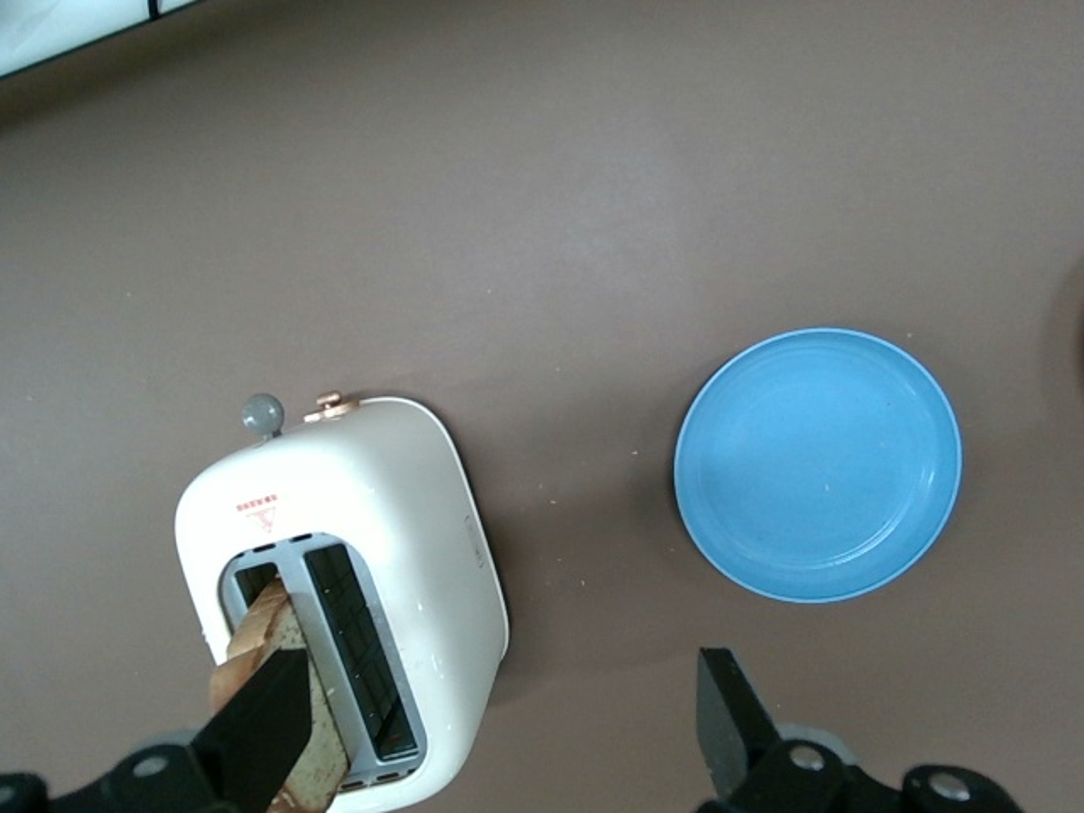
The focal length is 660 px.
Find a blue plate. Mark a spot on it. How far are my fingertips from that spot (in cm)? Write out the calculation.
Where the fingertips would meet: pixel (506, 661), depth ≈ 16.4 cm
Blue plate: pixel (818, 464), depth ≈ 47.8 cm
Forward = object depth - fingertip depth = 47.8 - 16.4 = 31.4 cm
Right of the fingertips ≈ 20.9 cm
Down from the fingertips ≈ -2.5 cm
Distance = sqrt(forward^2 + right^2 + down^2) = sqrt(31.4^2 + 20.9^2 + (-2.5)^2) = 37.8 cm
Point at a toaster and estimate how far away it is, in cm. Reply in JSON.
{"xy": [348, 507], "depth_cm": 34.2}
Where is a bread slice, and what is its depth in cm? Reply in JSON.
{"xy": [268, 627], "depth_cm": 33.0}
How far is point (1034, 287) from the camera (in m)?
0.45
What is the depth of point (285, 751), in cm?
13.7
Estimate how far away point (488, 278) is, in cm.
48.0
